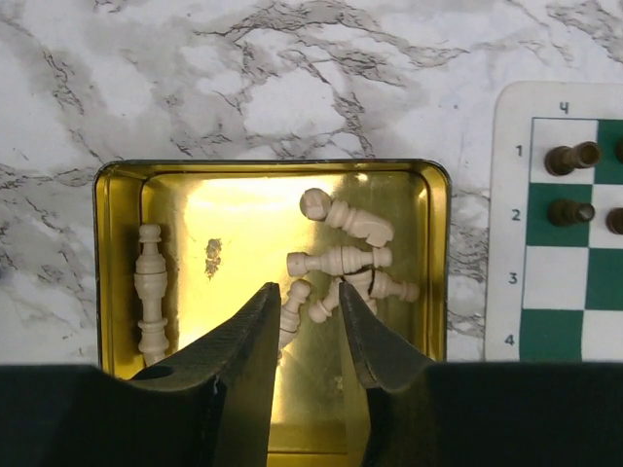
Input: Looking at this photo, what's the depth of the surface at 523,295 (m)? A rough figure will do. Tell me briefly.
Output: The surface at 523,295 is at a depth of 0.24 meters.
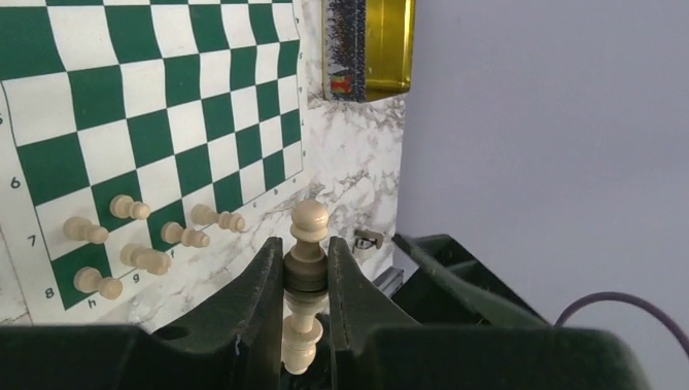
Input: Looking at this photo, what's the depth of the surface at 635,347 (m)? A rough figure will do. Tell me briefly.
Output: The surface at 635,347 is at a depth of 0.77 meters.
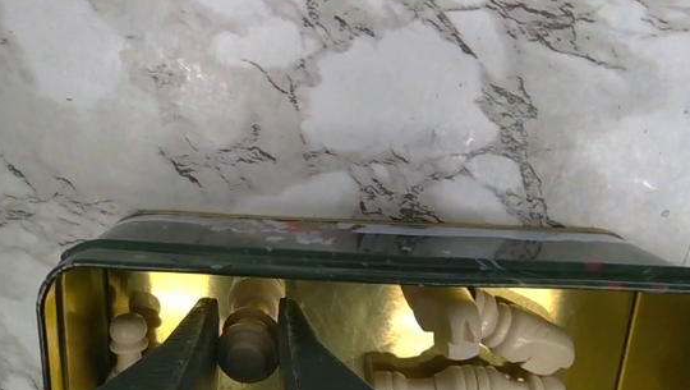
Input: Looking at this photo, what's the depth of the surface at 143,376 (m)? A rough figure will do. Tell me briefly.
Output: The surface at 143,376 is at a depth of 0.09 meters.
